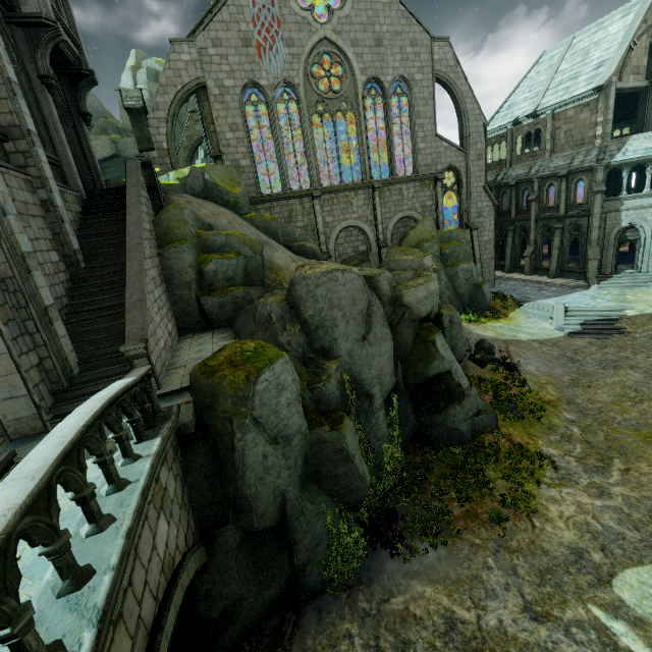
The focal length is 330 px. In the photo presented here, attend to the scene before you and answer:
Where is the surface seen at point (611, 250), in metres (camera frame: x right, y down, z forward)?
(23.19, -6.16, 26.45)

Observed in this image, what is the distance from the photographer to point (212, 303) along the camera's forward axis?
43.5ft

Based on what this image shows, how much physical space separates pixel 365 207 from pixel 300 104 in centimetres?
830

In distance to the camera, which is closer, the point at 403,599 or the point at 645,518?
the point at 403,599

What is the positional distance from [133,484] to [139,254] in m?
7.97

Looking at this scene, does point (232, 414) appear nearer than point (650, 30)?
Yes

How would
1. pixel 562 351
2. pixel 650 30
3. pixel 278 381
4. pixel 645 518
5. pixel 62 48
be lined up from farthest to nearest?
1. pixel 650 30
2. pixel 562 351
3. pixel 62 48
4. pixel 645 518
5. pixel 278 381

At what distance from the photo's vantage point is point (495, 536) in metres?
9.94

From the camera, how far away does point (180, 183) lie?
17.1 m

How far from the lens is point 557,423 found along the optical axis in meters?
14.2

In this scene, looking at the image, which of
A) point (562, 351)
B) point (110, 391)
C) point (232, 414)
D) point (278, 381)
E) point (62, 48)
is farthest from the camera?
point (562, 351)

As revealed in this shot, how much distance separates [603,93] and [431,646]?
35566mm

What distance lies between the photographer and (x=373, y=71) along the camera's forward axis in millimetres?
23500

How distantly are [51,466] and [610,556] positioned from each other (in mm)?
12812

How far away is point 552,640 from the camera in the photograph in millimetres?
7391

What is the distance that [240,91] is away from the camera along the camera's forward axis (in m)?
21.2

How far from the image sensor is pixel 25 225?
8703 millimetres

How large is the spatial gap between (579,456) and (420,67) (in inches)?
1075

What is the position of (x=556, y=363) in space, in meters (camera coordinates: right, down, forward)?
(13.30, 2.14, 18.80)

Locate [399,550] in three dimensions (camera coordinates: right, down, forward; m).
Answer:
(2.19, 6.66, 9.66)

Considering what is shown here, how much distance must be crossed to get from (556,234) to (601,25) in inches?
663

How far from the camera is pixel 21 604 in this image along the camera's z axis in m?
2.43

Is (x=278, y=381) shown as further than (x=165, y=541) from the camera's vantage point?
Yes
